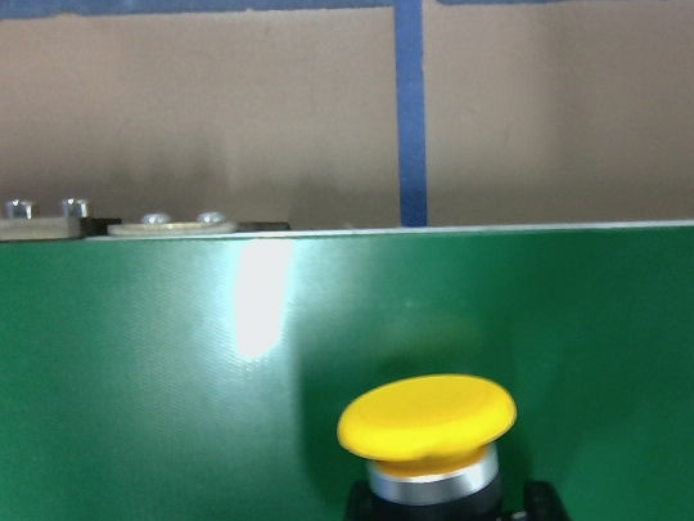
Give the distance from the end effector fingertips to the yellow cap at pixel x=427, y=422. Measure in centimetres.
4.5 centimetres
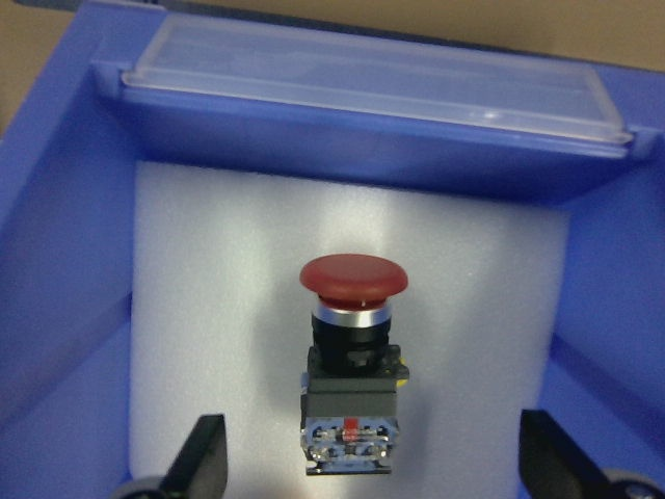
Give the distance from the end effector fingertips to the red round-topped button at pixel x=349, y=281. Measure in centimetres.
4.8 centimetres
